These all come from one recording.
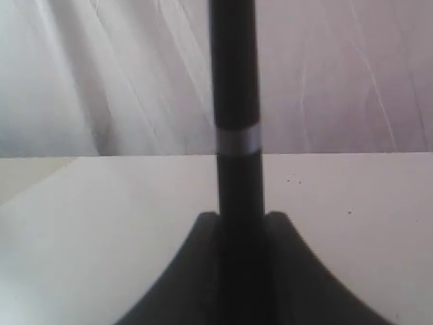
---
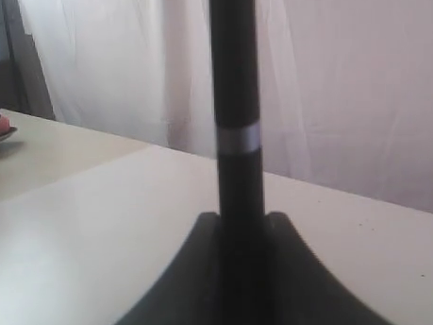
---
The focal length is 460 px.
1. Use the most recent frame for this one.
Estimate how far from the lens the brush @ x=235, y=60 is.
It's 0.089 metres away.
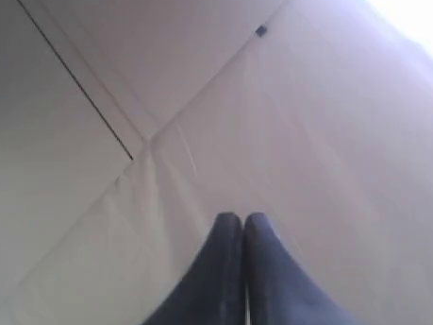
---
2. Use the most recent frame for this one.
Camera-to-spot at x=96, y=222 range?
I'd estimate 0.501 metres.
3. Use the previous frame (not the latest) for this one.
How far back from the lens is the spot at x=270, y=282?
It's about 0.102 metres away.
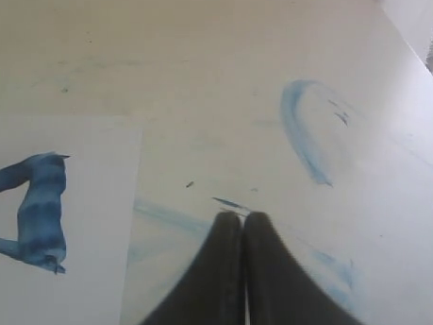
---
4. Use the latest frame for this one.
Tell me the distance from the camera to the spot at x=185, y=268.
It's about 0.293 metres away.
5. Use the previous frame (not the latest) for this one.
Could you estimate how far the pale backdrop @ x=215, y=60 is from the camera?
That's 0.483 metres.
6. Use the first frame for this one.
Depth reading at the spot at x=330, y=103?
About 0.767 metres.
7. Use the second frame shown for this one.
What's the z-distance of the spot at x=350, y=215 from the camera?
Roughly 0.725 metres from the viewpoint.
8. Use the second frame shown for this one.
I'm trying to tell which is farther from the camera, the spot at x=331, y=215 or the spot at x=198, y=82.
Farther: the spot at x=198, y=82
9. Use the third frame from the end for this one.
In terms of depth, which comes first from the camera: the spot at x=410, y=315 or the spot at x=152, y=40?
The spot at x=410, y=315 is closer to the camera.
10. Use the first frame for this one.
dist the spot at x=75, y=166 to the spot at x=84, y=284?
0.548 metres
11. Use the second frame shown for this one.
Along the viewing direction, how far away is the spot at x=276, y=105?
Somewhere near 0.958 metres.
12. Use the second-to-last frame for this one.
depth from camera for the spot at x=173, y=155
The depth is 0.477 metres.
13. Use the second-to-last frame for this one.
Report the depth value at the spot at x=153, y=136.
Its depth is about 0.494 metres.
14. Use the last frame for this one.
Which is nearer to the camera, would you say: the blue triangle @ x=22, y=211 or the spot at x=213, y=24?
I'd say the blue triangle @ x=22, y=211.
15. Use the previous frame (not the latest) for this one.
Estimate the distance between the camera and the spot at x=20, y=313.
The depth is 0.516 metres.
